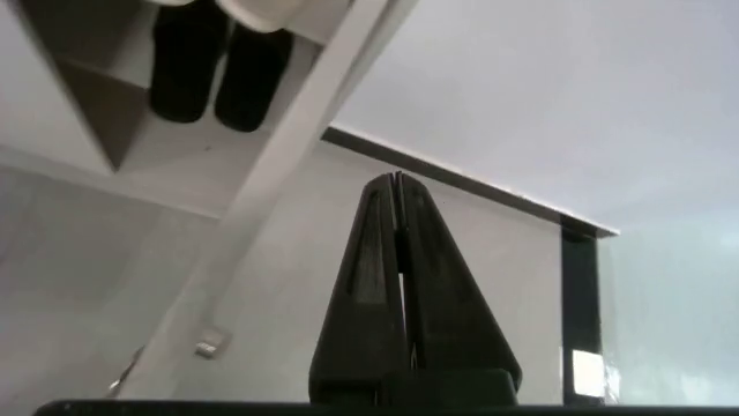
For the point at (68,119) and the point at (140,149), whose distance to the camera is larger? the point at (140,149)
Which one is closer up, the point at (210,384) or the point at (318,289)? the point at (210,384)
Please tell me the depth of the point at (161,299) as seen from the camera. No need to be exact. 710 millimetres
